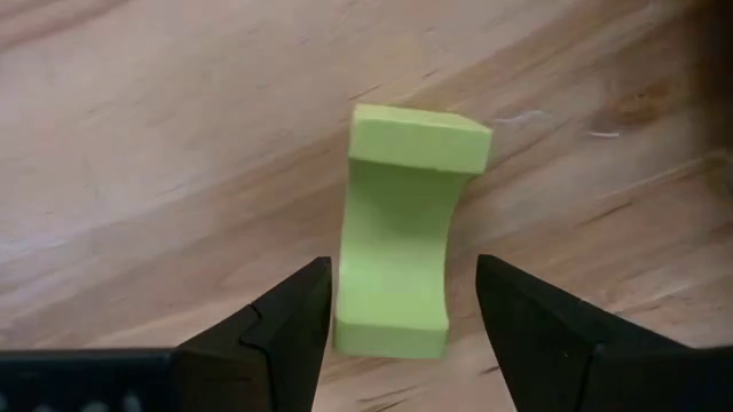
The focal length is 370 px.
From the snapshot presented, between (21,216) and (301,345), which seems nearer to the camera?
(301,345)

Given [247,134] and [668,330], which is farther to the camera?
[668,330]

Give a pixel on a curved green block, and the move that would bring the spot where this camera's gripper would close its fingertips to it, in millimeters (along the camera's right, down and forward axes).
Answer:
(394, 234), offset (-5, -11, -10)

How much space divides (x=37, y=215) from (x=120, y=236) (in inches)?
1.01

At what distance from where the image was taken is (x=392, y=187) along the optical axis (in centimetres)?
9.4

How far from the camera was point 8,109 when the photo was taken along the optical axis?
104 mm

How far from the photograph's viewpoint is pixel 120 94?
102mm

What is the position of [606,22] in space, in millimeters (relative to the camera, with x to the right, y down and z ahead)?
(60, -48, 95)

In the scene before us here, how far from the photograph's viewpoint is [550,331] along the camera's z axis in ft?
0.225

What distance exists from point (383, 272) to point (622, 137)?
0.257 ft

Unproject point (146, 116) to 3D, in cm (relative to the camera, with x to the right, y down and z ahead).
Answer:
(-6.4, -2.6, 10.4)

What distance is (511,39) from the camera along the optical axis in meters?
0.097

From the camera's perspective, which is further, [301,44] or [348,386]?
[348,386]

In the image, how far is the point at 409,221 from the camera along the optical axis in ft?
0.322

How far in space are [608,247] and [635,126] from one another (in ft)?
0.125

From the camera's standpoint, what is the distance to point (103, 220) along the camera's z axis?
0.376ft

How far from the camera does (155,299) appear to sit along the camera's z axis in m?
0.125
